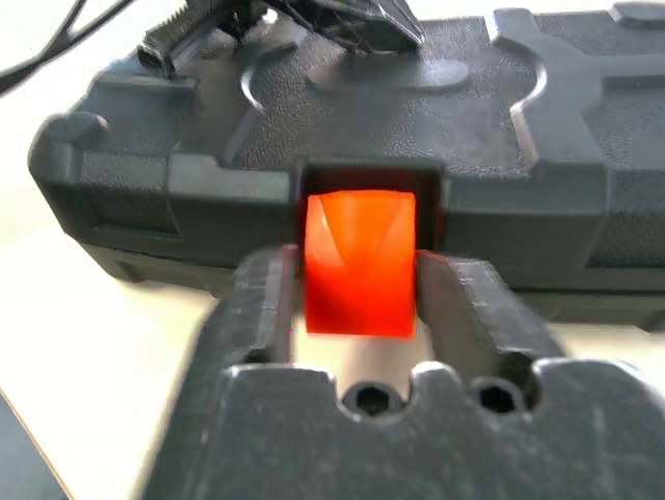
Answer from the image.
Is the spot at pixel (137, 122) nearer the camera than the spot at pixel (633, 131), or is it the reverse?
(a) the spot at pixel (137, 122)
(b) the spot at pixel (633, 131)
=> (b) the spot at pixel (633, 131)
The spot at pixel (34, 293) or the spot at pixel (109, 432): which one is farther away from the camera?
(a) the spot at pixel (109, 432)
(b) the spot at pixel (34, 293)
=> (b) the spot at pixel (34, 293)
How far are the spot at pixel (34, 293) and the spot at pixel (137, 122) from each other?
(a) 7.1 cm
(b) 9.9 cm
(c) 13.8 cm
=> (b) 9.9 cm
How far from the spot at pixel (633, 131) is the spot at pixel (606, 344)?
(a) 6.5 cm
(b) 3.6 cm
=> (a) 6.5 cm
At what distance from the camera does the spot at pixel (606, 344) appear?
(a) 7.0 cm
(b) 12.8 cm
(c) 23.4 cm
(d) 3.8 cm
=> (b) 12.8 cm
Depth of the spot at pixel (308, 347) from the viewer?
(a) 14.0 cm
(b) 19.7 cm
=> (a) 14.0 cm
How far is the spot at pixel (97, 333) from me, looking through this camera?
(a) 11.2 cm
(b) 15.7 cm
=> (b) 15.7 cm
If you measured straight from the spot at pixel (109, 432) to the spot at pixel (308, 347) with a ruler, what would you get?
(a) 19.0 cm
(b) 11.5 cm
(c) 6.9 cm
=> (c) 6.9 cm
